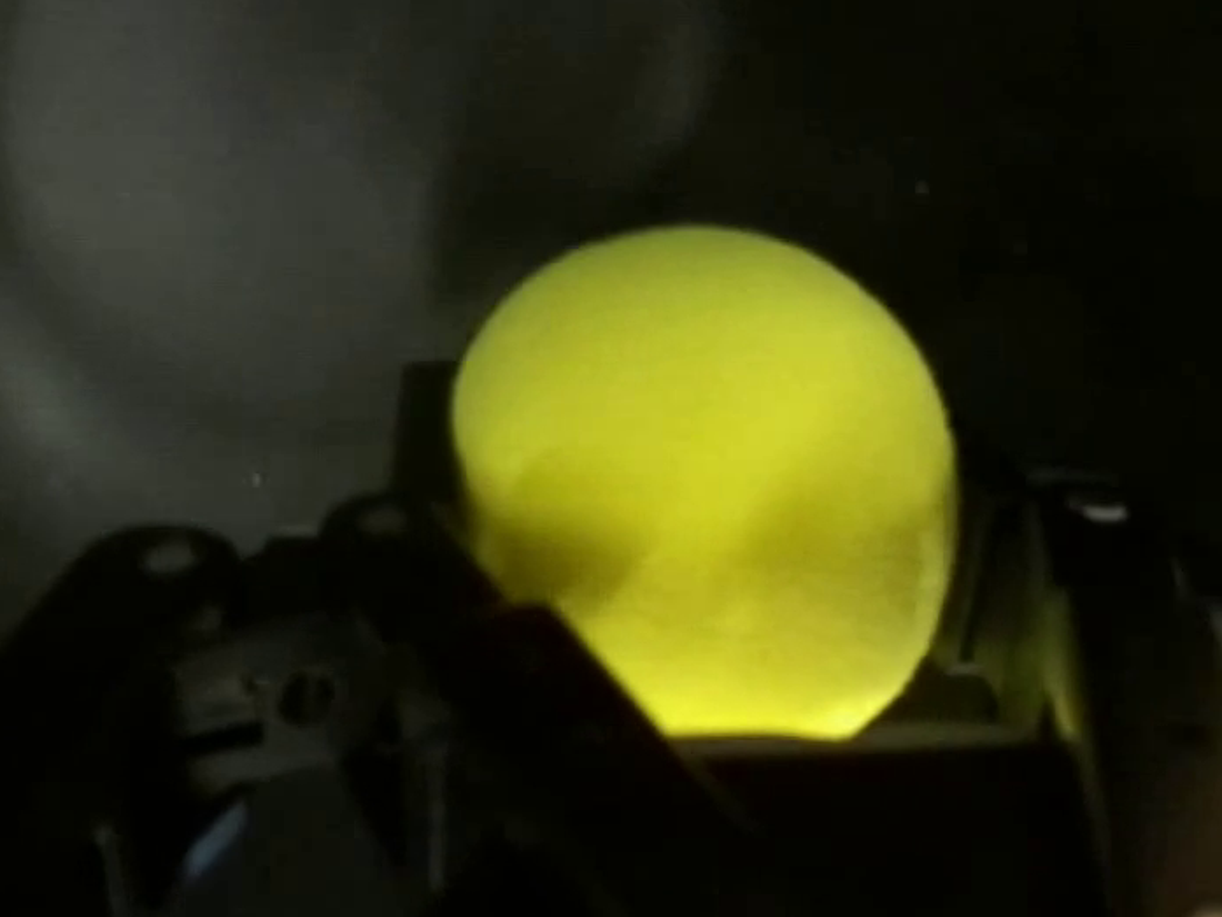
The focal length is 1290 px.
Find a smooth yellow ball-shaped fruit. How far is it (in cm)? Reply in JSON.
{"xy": [696, 405], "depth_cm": 13.4}
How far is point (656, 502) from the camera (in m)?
0.131
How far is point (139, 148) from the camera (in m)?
0.166
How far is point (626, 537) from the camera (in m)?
0.131
